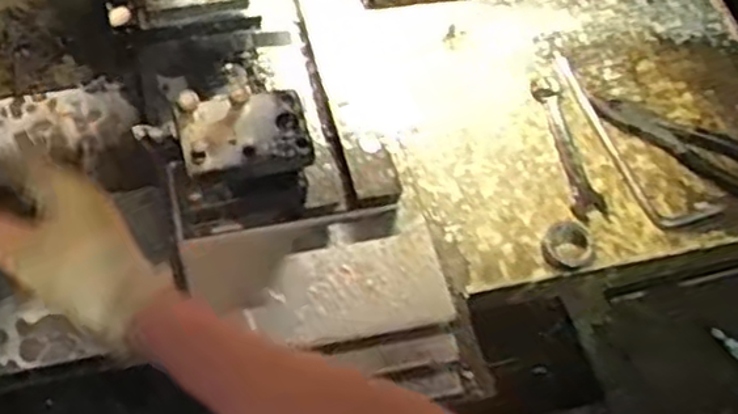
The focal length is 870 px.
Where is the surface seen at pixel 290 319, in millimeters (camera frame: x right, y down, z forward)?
(-61, 86, 675)

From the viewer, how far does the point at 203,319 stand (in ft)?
1.597

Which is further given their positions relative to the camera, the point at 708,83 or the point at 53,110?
the point at 708,83

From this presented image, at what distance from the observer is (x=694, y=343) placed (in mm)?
1020

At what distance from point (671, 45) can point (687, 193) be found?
187 mm

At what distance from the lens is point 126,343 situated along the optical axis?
1.588ft

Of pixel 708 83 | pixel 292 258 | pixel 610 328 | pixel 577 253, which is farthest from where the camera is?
pixel 610 328

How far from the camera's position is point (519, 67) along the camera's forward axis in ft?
2.891

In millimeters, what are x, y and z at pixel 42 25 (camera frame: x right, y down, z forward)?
(-420, -233, 1080)

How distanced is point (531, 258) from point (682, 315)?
0.308 m

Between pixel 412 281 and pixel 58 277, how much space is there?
0.995 feet

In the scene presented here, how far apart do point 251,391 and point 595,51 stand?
0.608m

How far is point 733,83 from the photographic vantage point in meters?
0.888

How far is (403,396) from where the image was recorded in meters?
0.484

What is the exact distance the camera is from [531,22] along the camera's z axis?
0.943 m

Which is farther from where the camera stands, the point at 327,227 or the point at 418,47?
the point at 418,47

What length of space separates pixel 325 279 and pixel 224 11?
0.752 ft

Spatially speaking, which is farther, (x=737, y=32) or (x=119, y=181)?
(x=737, y=32)

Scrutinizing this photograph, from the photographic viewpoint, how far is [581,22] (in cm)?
96.3

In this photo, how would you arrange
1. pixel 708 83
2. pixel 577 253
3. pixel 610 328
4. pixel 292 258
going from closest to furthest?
pixel 292 258
pixel 577 253
pixel 708 83
pixel 610 328

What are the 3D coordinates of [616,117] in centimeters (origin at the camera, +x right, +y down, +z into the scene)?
(24.7, -9.0, 88.9)

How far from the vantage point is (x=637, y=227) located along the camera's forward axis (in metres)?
0.821

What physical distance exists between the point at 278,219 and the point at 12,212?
0.804 feet
